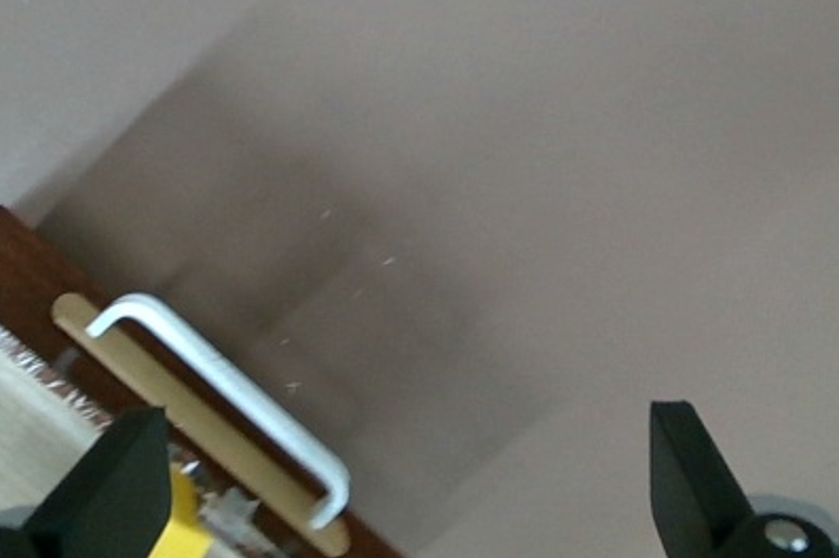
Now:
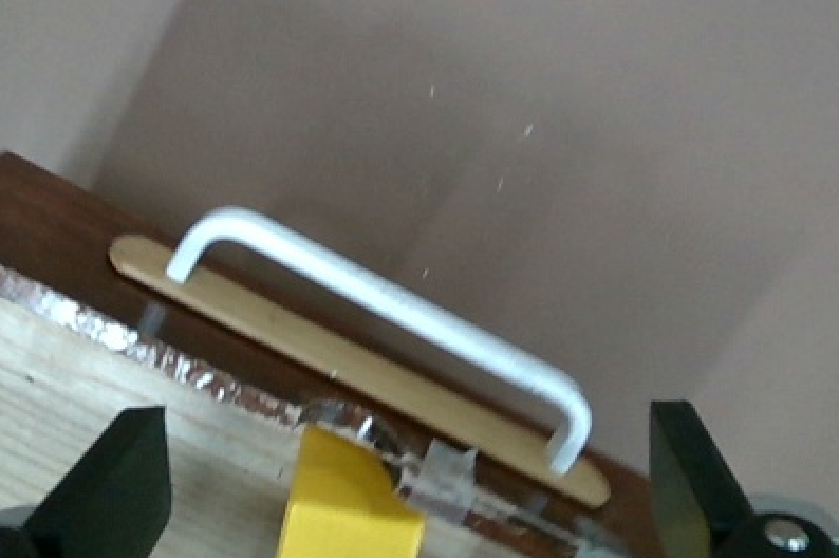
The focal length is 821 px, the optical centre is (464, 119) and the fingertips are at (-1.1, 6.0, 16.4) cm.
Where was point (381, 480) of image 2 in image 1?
[191, 507]
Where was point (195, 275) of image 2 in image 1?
[106, 334]
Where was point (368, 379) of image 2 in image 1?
[202, 433]
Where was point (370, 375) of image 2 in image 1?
[205, 430]
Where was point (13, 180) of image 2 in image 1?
[2, 234]
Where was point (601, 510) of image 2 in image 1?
out of view
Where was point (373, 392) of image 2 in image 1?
[202, 443]
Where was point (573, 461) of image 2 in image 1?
[329, 521]
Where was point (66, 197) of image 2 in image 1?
[35, 252]
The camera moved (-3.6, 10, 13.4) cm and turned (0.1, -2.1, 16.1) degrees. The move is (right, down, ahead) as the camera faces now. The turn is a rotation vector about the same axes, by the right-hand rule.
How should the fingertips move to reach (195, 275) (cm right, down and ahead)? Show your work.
Match in image 1: (106, 334)
Lens distortion: small
Corrected for the turn = (106, 334) rotated by (-0.1, 2.1, -16.1) degrees = (213, 418)
Parallax in y = 418 - 275 = 143 px
Pixels from centre = 418 - 119 = 299 px
Depth = (focal length × move down - pixels from centre × move ahead) / parallax = (821 × 10 - 299 × 13.4) / 143 = (8210 - 4006.6) / 143 = 4203.4 / 143 = 29.4 cm
Right of the camera = (x - centre x) × depth / focal length = (195 - 464) × 29.4 / 821 = -9.6 cm
Down from the camera = (y - centre y) × depth / focal length = (275 - 119) × 29.4 / 821 = 5.6 cm
From the fingertips = (right, down, depth) - fingertips = (-9.6, 5.6, 29.4) - (-1.1, 6.0, 16.4) = (-8.5, -0.4, 13.0) cm
Between the fingers? no
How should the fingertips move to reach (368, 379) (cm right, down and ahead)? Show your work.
Match in image 1: (202, 433)
Lens distortion: small
Corrected for the turn = (202, 433) rotated by (-0.1, 2.1, -16.1) degrees = (330, 488)
Parallax in y = 488 - 379 = 109 px
Pixels from centre = 488 - 119 = 369 px
Depth = (focal length × move down - pixels from centre × move ahead) / parallax = (821 × 10 - 369 × 13.4) / 109 = (8210 - 4944.6) / 109 = 3265.4 / 109 = 30.0 cm
Right of the camera = (x - centre x) × depth / focal length = (368 - 464) × 30.0 / 821 = -3.5 cm
Down from the camera = (y - centre y) × depth / focal length = (379 - 119) × 30.0 / 821 = 9.5 cm
From the fingertips = (right, down, depth) - fingertips = (-3.5, 9.5, 30.0) - (-1.1, 6.0, 16.4) = (-2.4, 3.5, 13.6) cm
Between the fingers? no
